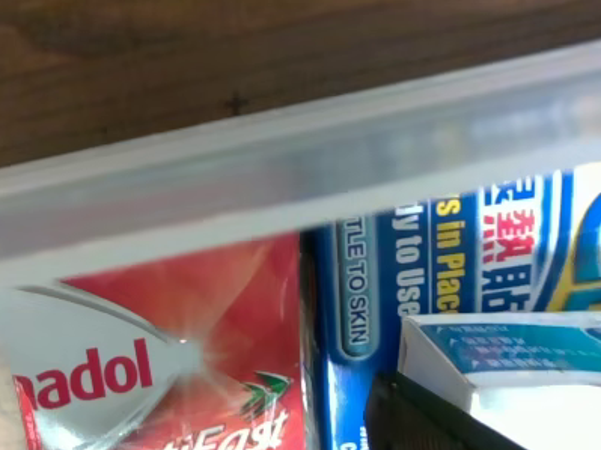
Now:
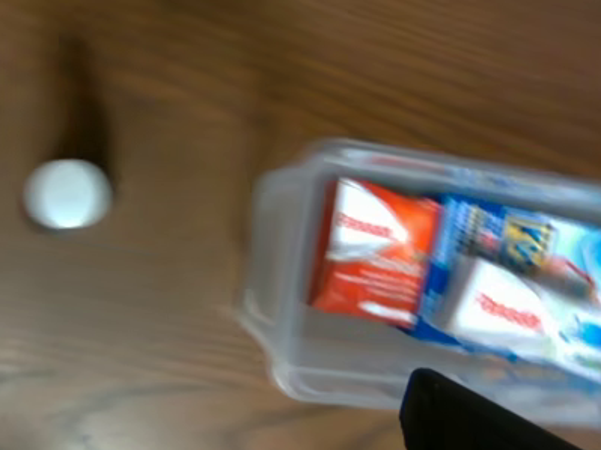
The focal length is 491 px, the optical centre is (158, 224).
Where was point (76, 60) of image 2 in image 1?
out of view
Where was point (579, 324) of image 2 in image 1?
out of view
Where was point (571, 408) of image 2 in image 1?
out of view
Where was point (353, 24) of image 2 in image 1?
out of view
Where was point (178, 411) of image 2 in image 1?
out of view
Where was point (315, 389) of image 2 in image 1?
out of view
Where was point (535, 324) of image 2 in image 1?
out of view
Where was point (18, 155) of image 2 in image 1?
out of view
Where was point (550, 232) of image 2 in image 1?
out of view
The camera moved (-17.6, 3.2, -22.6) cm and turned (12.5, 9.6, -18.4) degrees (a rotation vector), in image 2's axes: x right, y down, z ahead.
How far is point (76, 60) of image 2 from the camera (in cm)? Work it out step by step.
Match in image 1: out of view, so can't triangulate
Depth by eye: about 31.4 cm
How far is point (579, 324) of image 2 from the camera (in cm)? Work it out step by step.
Match in image 1: out of view, so can't triangulate
Depth by eye: about 31.5 cm
